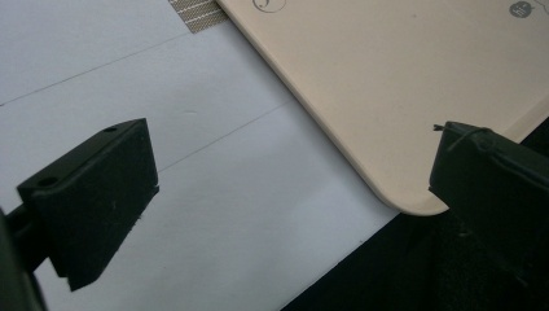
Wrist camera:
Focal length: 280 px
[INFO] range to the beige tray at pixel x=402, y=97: 22 cm
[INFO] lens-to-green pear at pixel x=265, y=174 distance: Green pear not found
